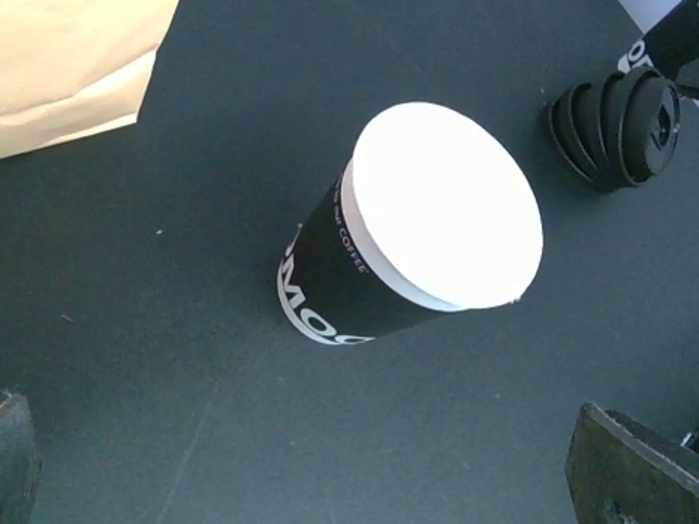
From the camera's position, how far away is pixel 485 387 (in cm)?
34.6

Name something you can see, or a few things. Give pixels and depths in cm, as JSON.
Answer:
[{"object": "cup", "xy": [419, 249], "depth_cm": 21.5}]

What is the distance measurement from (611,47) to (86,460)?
57.9 cm

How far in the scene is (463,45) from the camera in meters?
0.463

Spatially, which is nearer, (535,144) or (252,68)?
(252,68)

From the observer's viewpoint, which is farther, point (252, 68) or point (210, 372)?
point (252, 68)

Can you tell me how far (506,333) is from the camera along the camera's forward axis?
370 mm

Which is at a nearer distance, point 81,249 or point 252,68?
point 81,249

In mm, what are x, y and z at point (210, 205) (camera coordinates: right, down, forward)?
(-73, -29, 301)

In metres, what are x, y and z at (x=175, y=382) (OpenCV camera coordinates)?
(-0.078, 0.054, 0.260)

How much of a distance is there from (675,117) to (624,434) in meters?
0.451

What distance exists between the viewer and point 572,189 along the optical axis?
1.510 feet

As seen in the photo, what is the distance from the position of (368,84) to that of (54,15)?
9.64 inches

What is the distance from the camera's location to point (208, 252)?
292mm

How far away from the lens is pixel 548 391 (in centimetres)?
36.9

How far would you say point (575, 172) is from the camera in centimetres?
46.9

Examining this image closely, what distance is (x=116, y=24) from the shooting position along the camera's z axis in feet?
0.670

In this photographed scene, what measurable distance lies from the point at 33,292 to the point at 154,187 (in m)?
0.078
